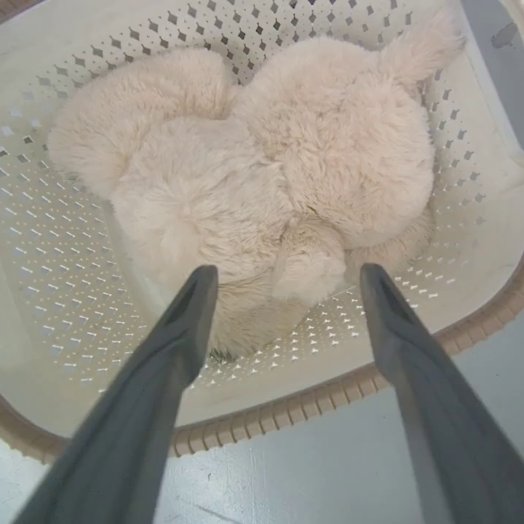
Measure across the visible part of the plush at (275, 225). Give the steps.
True size: about 16.5 cm
Endpoints: (253, 75), (291, 328)
Size in pixels = sqrt((291 - 253)^2 + (328 - 75)^2) = 256 px
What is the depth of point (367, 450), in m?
0.315
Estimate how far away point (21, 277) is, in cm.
20.8
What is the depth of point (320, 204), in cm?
20.6
